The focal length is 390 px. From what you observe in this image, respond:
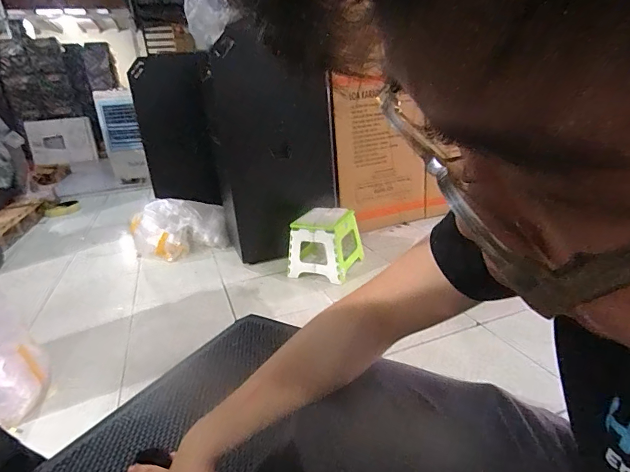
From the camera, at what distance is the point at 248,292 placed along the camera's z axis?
5.754ft

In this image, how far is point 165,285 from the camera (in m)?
1.89

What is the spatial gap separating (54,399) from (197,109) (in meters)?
1.56

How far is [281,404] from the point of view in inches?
17.07

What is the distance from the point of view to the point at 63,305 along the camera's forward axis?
169.7cm

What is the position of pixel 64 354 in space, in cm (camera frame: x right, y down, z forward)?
(-90.2, 42.6, 140.9)

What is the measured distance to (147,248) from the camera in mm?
2126

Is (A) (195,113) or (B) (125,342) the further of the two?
(A) (195,113)

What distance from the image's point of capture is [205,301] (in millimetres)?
1721

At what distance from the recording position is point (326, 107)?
201.0 centimetres

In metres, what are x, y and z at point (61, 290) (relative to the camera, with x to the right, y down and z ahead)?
(-1.181, 0.254, 1.821)

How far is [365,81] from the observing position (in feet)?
6.26

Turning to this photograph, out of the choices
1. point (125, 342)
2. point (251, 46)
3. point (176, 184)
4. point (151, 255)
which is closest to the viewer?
point (125, 342)

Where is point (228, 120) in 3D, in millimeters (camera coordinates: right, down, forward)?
(-476, -641, 2160)

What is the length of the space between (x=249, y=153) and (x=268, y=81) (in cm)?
42.1

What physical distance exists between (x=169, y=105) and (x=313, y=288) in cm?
135.7

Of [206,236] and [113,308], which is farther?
[206,236]

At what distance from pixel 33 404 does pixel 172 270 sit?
93.1cm

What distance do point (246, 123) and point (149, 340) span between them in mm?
1245

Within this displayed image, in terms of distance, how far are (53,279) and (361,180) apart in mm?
1675

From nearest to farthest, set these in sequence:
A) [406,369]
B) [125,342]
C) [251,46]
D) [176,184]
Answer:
[406,369], [125,342], [251,46], [176,184]

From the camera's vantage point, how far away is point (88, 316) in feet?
5.35

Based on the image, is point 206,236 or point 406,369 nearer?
point 406,369
